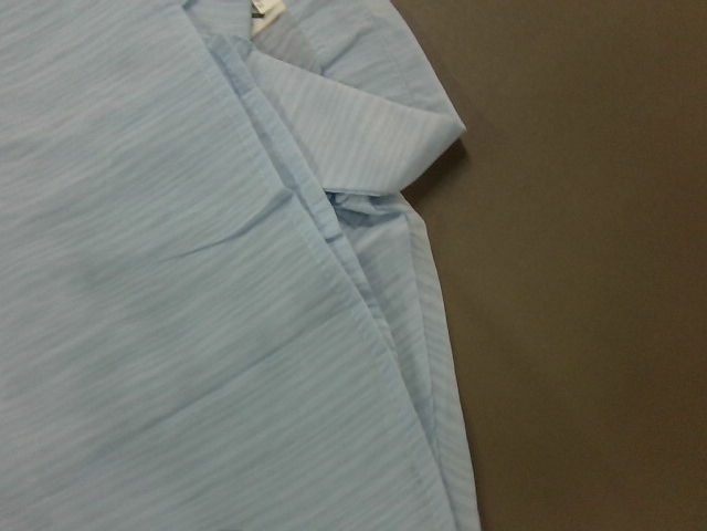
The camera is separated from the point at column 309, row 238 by 21.7 cm.
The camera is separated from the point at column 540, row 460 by 19.3 cm.
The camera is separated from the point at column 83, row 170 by 23.8 cm.
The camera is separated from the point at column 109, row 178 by 23.6 cm.
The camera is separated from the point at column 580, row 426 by 19.4 cm.
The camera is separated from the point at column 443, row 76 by 22.6 cm.
